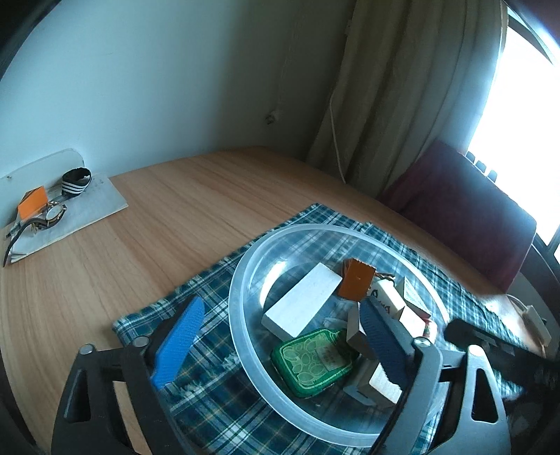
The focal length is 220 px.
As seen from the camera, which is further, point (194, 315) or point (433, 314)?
point (433, 314)

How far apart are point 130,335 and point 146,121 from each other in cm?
35.1

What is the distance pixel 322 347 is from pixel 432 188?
1.835 ft

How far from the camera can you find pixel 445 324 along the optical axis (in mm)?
161

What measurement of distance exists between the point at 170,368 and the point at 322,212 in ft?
1.038

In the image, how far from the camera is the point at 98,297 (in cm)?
12.8

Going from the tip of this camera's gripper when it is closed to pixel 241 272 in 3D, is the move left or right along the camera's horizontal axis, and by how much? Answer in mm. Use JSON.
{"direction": "left", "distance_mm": 27}

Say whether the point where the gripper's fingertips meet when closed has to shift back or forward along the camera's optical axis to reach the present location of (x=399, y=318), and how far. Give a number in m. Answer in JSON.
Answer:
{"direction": "forward", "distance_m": 0.019}

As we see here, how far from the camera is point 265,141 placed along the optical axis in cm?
57.2

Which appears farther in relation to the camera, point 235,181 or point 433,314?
point 235,181

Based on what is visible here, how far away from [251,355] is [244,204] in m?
0.230

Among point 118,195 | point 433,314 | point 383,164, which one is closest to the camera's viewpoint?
point 433,314

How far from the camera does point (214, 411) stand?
0.096 meters

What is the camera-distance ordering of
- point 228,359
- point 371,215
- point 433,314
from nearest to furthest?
point 228,359, point 433,314, point 371,215

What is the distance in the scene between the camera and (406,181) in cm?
52.6

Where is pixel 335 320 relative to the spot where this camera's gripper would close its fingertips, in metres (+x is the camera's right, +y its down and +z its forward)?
(0.050, 0.038, 0.048)

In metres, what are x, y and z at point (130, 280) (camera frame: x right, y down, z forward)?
(-0.131, 0.037, 0.154)

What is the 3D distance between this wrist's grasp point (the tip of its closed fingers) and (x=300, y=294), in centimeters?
5.0

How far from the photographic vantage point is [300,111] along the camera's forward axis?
1.933 feet

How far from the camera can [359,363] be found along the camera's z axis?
0.132 meters

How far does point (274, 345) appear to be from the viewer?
14.8 centimetres

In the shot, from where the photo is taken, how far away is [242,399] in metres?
0.108

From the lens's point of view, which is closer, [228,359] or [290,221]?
[228,359]

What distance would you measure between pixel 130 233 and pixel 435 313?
346mm

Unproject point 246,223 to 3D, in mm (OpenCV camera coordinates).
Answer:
(-42, -18, 268)

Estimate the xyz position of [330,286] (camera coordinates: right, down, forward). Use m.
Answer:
(0.047, 0.045, 0.192)

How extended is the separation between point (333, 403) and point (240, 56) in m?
0.571
